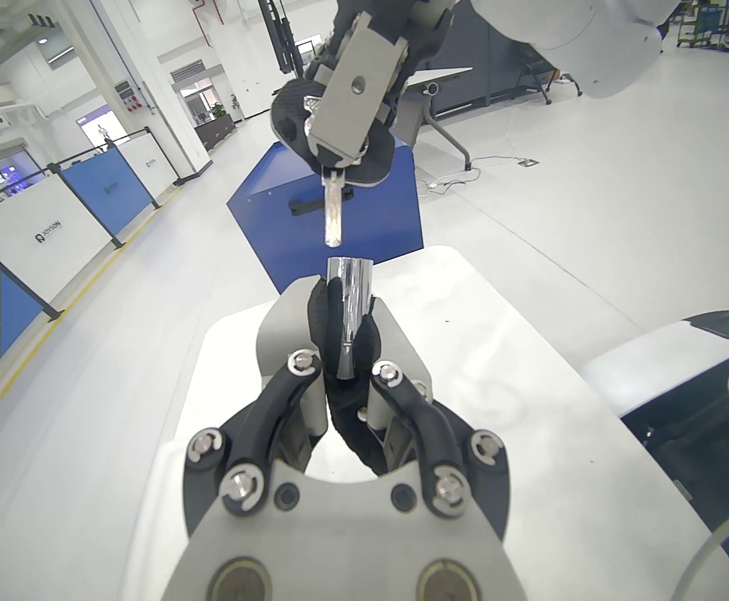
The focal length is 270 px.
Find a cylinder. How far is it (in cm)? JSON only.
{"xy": [353, 272], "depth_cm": 11.7}
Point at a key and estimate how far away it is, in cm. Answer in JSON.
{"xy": [332, 178], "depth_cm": 11.7}
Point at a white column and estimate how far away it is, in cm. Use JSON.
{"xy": [107, 38], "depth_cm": 364.3}
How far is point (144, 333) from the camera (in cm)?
184.5
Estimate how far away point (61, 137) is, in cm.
424.0
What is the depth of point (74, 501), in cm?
104.9
